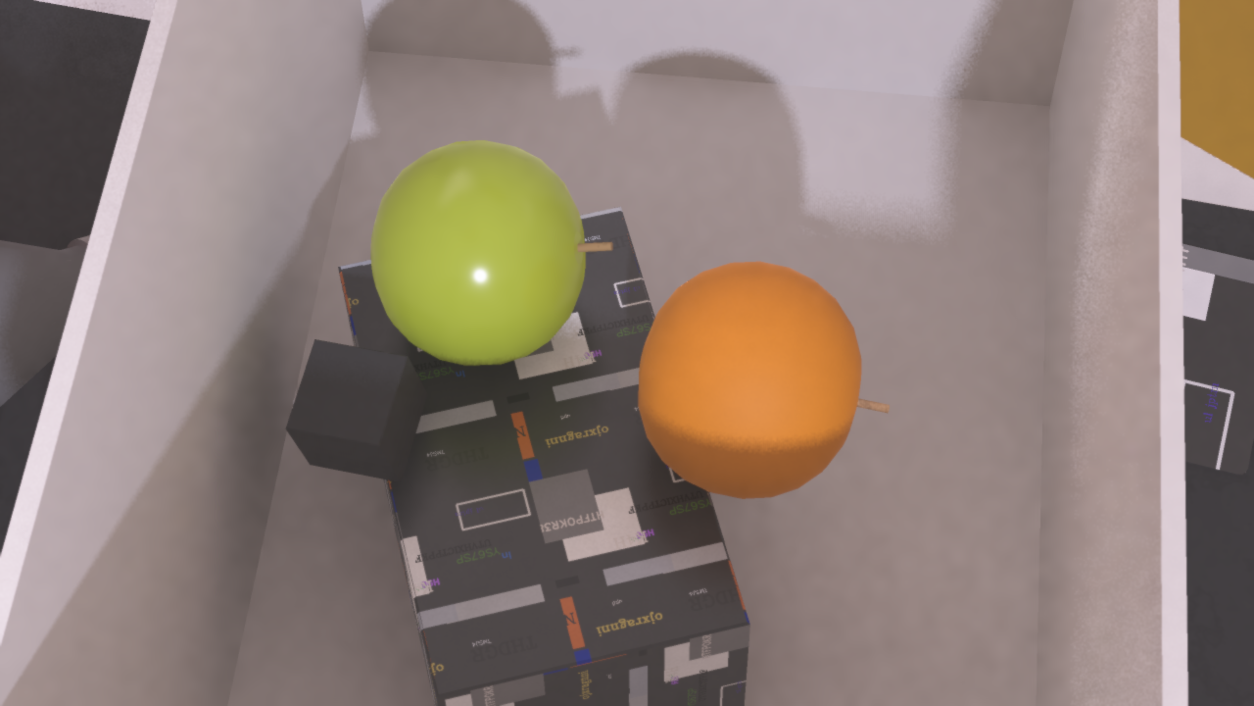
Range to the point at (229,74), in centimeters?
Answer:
67.9
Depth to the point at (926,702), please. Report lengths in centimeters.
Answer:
74.6
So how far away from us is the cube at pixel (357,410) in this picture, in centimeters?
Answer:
69.3
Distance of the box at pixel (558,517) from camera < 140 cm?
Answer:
Yes.
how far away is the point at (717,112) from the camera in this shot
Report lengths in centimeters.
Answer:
87.0
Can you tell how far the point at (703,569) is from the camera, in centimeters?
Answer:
69.7
